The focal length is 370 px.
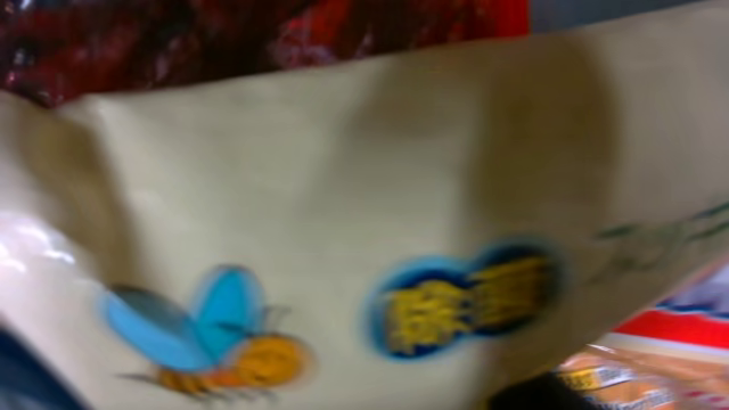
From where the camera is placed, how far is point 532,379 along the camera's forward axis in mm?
65

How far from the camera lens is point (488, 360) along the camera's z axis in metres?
0.065

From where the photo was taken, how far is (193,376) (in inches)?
2.52
